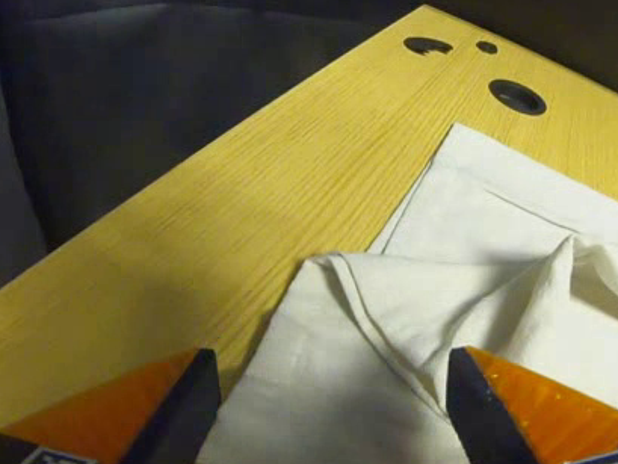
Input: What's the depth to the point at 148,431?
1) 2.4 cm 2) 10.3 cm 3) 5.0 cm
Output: 2) 10.3 cm
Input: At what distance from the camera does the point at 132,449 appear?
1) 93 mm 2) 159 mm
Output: 1) 93 mm
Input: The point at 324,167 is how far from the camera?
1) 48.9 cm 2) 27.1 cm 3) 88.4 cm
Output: 2) 27.1 cm
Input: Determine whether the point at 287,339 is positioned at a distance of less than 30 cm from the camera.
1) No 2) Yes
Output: 2) Yes
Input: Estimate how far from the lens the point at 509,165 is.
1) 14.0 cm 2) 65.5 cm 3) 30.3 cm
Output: 3) 30.3 cm
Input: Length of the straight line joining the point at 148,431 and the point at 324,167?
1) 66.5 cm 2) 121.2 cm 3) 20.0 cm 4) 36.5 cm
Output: 3) 20.0 cm
